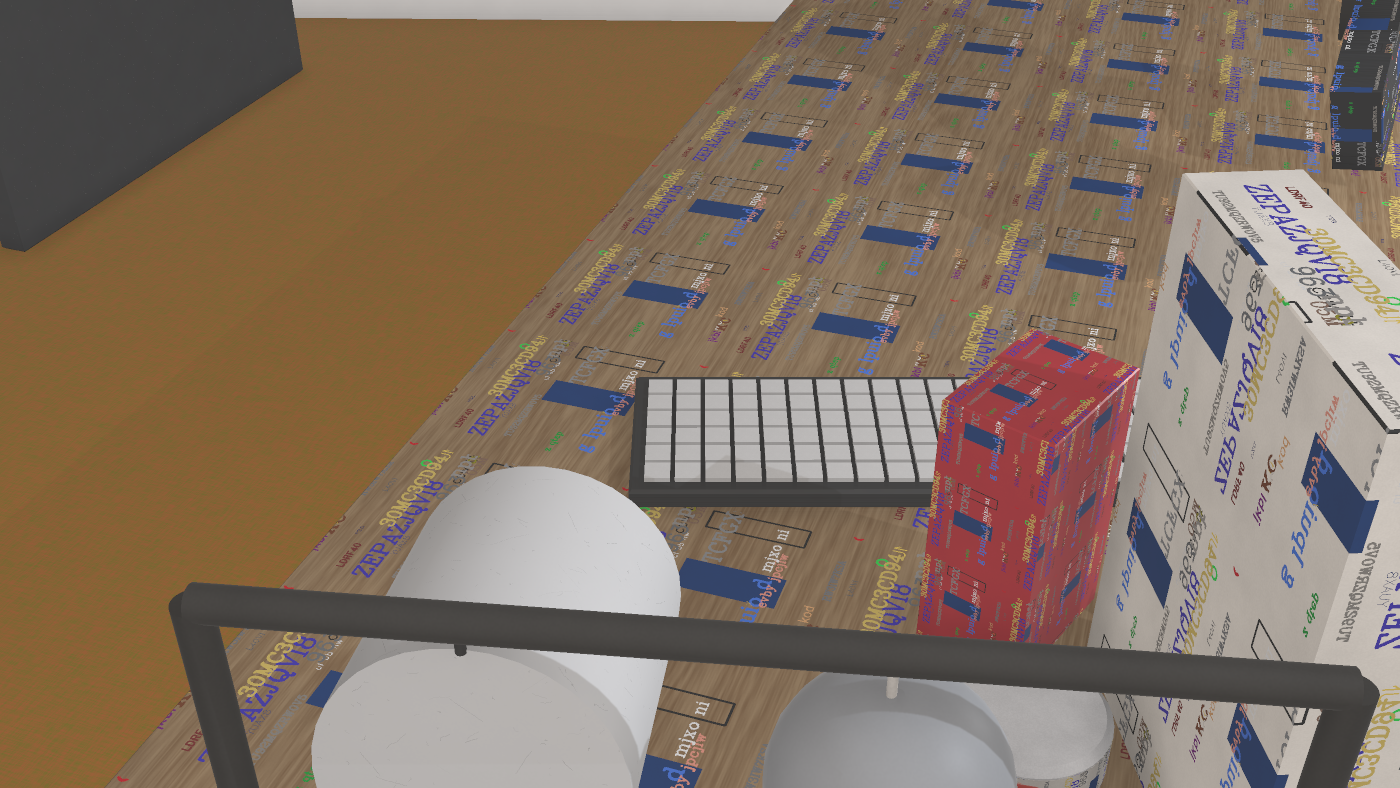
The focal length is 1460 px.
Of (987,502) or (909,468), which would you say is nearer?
(987,502)

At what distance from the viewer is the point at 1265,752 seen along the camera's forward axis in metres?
0.581

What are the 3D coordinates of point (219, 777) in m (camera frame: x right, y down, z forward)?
(-0.133, 0.106, 0.404)

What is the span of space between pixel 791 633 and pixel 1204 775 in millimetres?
365

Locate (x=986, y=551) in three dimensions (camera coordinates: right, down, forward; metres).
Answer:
(0.147, 0.081, 0.750)

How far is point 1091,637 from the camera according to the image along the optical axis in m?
0.791

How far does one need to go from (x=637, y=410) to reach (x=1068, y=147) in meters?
0.590

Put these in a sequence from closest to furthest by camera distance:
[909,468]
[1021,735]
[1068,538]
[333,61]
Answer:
1. [1021,735]
2. [1068,538]
3. [909,468]
4. [333,61]

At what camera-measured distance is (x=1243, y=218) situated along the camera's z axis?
60.4 centimetres

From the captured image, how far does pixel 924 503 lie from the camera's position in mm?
903

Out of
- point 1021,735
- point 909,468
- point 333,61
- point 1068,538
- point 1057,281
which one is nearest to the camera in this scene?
point 1021,735

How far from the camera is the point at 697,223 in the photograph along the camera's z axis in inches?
48.21

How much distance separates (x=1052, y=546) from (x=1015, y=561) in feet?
0.068

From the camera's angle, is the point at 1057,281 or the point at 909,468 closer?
the point at 909,468

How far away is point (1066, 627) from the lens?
814mm

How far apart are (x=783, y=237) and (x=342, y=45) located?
95.70 inches

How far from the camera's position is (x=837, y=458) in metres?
0.921

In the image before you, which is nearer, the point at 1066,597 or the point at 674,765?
the point at 674,765

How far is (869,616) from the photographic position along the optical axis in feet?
2.706

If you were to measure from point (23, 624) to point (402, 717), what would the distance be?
1.567 m

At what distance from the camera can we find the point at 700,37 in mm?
3404

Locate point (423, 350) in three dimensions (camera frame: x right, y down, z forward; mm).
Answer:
(-430, -68, 2269)

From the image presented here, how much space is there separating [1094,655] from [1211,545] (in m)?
0.301
